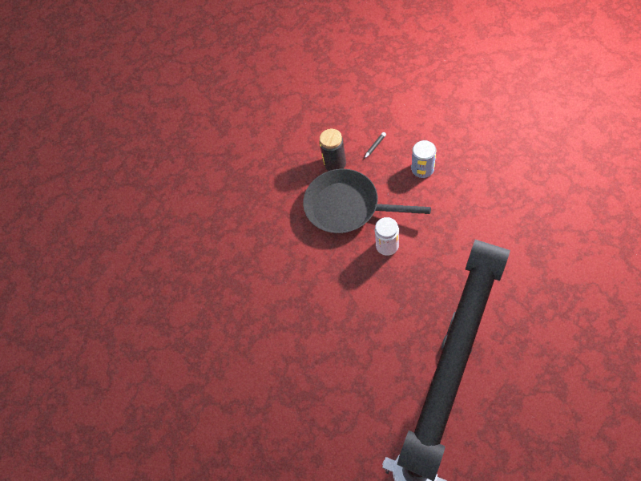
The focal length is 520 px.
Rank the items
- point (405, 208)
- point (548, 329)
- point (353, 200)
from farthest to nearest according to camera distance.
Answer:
1. point (353, 200)
2. point (405, 208)
3. point (548, 329)

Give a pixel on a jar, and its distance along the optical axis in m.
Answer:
(332, 149), 1.658 m

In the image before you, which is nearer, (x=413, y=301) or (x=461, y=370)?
(x=461, y=370)

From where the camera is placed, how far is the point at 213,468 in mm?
1390

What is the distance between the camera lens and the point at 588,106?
5.764 ft

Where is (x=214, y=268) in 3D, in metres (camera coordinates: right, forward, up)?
(-0.339, 1.665, -0.091)

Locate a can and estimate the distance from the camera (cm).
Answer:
[423,159], 162.0 cm

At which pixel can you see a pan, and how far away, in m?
(346, 201), 1.708 m

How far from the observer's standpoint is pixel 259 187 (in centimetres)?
178.5

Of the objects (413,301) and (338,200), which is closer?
(413,301)

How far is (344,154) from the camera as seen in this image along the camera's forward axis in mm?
1718

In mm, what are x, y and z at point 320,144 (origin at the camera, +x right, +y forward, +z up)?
(1, 1672, 307)

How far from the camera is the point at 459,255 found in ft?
5.16

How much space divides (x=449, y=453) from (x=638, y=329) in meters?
0.61

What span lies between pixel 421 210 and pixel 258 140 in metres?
0.66

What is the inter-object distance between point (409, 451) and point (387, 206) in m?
0.88

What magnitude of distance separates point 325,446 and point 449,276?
60.0 cm

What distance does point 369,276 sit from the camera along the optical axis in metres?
1.58

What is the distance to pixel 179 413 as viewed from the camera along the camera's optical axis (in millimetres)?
1470

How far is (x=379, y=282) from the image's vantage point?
156.8 centimetres
